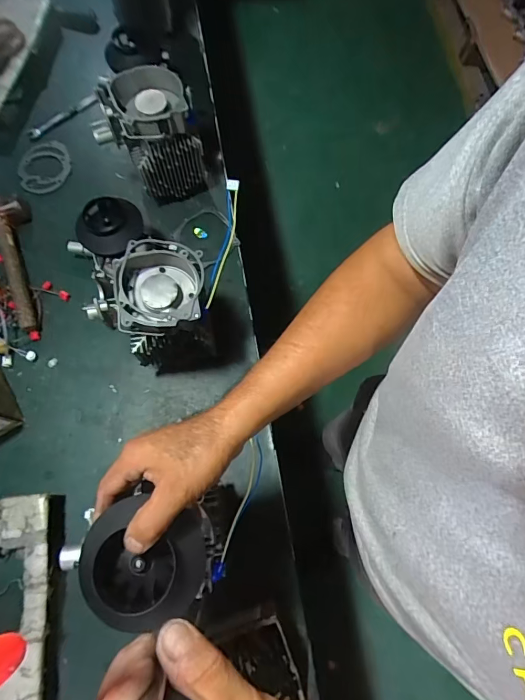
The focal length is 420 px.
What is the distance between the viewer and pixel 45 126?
2.984ft

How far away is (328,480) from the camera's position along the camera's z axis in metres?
1.385

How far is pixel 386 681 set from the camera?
3.918 ft

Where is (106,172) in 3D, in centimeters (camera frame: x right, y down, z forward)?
(-32.8, -37.3, 87.9)

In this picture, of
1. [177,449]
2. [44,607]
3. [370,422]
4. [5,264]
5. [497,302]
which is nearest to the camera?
[497,302]

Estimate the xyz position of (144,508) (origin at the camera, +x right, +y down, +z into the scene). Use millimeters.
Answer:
(-94, 127, 334)

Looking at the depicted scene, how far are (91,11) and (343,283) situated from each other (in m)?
1.067

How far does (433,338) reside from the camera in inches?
9.98

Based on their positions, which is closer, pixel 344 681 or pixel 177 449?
pixel 177 449

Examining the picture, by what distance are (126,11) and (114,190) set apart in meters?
0.394

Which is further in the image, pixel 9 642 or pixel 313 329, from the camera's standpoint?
pixel 313 329

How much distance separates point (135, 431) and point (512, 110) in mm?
659

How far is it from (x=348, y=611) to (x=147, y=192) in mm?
1294

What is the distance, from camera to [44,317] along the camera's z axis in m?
0.769

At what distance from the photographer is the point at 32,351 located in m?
0.732

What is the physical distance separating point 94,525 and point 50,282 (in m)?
0.564

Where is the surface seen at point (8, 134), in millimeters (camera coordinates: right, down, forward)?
(-550, -467, 907)

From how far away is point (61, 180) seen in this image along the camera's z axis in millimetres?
869

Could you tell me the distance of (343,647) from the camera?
4.035 ft

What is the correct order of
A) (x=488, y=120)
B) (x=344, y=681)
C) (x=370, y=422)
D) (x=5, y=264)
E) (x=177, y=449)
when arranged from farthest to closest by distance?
(x=344, y=681) → (x=5, y=264) → (x=370, y=422) → (x=177, y=449) → (x=488, y=120)

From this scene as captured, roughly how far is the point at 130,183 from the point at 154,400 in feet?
1.567

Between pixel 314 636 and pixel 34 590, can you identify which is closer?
pixel 34 590

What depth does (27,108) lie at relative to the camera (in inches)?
37.92
